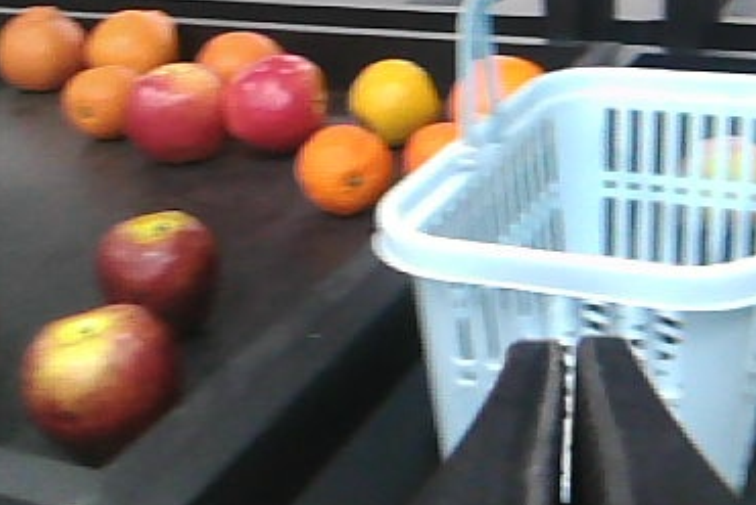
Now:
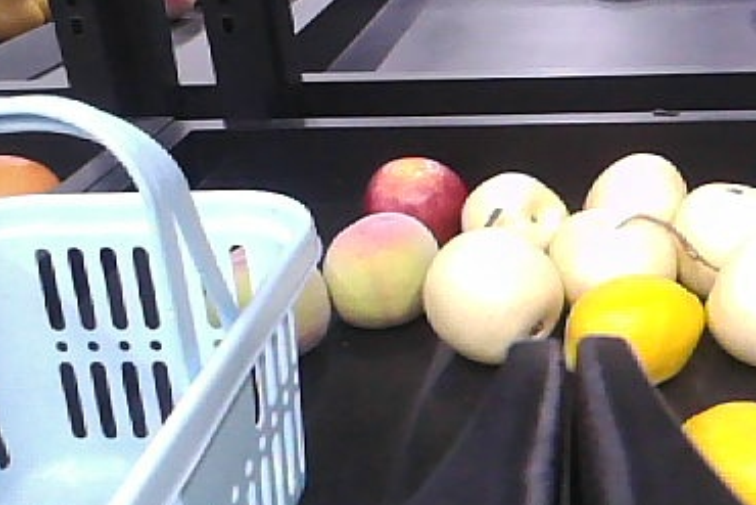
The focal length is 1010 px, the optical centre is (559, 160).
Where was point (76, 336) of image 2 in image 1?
[621, 177]
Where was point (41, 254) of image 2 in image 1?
[609, 112]
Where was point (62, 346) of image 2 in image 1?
[608, 184]
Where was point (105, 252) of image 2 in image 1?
[658, 114]
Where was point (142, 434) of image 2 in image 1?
[657, 260]
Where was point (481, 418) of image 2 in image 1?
on the gripper
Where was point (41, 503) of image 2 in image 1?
[587, 298]
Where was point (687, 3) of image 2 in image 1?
out of view
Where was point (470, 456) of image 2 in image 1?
on the gripper
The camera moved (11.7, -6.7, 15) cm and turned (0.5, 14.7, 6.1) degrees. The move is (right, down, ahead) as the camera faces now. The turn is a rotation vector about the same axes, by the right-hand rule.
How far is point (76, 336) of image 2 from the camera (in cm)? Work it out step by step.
In image 1: (621, 177)
Lens distortion: small
Without the rotation = (621, 177) rotated by (-0.5, -14.7, -6.1) degrees = (362, 193)
Shift in x = 362 - 76 = 286 px
Pixels from centre = 362 - 559 = -197 px
Depth = (focal length × move right - pixels from centre × move ahead) / shift = (1010 × 11.7 - (-197) × 15) / 286 = (11817 - (-2955)) / 286 = 14772 / 286 = 51.7 cm
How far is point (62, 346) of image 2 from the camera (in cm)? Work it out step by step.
In image 1: (608, 184)
Lens distortion: small
Without the rotation = (608, 184) rotated by (-0.5, -14.7, -6.1) degrees = (349, 202)
Shift in x = 349 - 62 = 287 px
Pixels from centre = 349 - 559 = -210 px
Depth = (focal length × move right - pixels from centre × move ahead) / shift = (1010 × 11.7 - (-210) × 15) / 287 = (11817 - (-3150)) / 287 = 14967 / 287 = 52.1 cm
